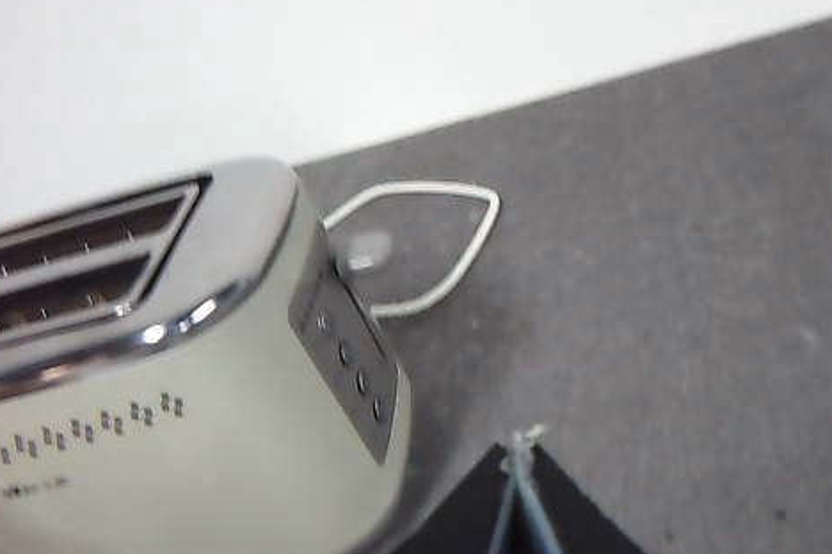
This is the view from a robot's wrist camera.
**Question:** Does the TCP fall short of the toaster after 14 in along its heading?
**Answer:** No.

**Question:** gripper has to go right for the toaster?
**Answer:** No.

